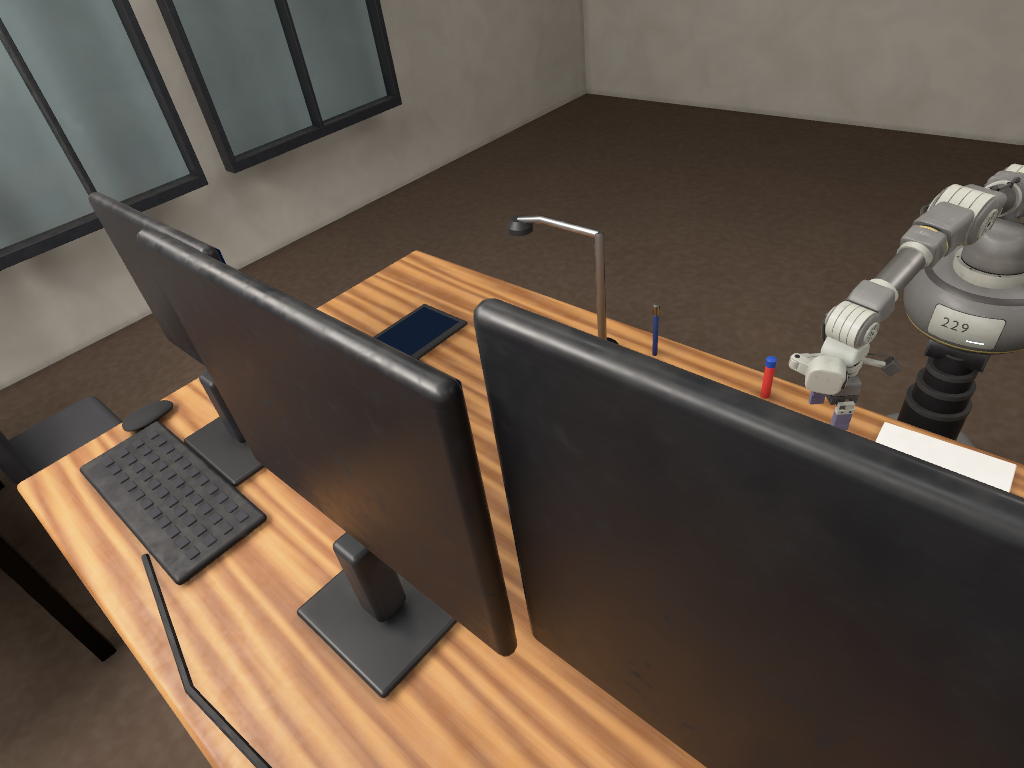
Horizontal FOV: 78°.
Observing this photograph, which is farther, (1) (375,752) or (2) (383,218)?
(2) (383,218)

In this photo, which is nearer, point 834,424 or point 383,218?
point 834,424

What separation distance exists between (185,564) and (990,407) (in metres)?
2.822

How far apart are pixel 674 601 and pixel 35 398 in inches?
148.20

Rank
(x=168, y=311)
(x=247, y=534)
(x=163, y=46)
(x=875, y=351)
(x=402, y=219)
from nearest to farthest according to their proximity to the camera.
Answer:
(x=247, y=534), (x=168, y=311), (x=875, y=351), (x=163, y=46), (x=402, y=219)

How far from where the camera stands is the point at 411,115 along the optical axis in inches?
187.30

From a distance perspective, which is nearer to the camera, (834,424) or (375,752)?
(375,752)

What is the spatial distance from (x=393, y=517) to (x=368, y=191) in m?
4.250

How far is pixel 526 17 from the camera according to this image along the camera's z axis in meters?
5.274

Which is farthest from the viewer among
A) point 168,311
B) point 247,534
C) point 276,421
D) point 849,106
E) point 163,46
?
point 849,106

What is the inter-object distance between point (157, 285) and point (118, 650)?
4.578 ft

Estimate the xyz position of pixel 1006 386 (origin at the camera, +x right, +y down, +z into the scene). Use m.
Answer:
(1.995, 0.010, 2.562)

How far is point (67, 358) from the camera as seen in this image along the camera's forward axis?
11.688 feet

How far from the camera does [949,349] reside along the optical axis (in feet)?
5.585

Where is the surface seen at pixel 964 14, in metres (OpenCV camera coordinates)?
(2.887, -2.358, 4.053)

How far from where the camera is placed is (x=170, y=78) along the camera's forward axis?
3.477m

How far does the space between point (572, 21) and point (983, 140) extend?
3402 mm

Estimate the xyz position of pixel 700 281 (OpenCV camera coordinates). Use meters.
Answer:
(1.013, -0.551, 3.413)

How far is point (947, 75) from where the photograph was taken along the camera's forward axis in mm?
4280

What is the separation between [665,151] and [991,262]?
3697 millimetres

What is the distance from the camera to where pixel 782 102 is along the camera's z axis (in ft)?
16.620

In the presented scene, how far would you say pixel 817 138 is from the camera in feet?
15.436

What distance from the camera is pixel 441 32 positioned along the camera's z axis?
4.696 m
